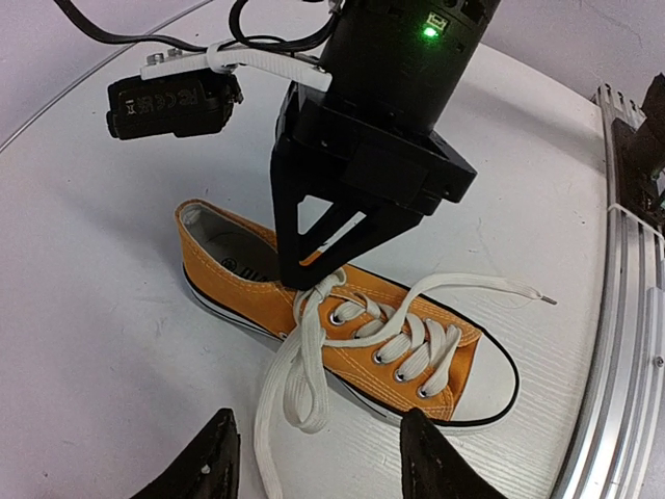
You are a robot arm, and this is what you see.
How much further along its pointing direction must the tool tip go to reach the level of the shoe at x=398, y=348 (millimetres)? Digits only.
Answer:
81
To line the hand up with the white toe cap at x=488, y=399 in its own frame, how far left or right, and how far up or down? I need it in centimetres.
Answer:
right by 9.8, down by 7.5
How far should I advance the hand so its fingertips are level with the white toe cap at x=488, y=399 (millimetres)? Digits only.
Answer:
62
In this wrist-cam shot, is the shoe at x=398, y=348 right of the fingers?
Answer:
Yep.
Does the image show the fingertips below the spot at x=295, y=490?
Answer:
Nope.
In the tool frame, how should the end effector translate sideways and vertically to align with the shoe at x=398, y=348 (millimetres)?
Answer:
right by 41, down by 46
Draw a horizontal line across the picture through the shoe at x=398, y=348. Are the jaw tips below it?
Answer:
Yep.
